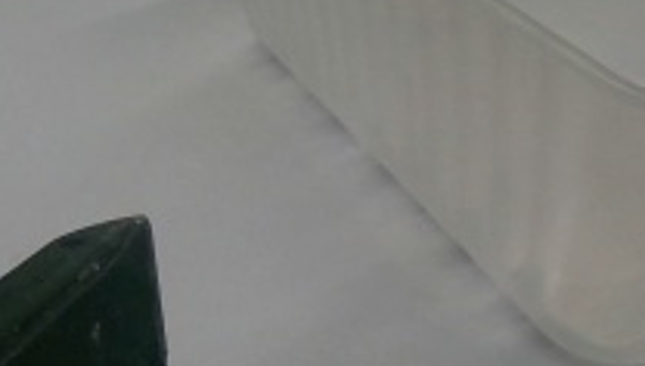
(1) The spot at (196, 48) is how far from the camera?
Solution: 29.1 centimetres
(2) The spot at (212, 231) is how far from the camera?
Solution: 21.5 centimetres
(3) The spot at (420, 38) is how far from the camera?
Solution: 15.6 centimetres
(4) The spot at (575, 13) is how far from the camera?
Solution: 19.8 centimetres
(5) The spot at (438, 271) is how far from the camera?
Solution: 19.4 centimetres
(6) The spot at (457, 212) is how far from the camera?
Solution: 18.1 centimetres
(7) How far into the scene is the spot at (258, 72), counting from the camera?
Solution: 27.4 centimetres
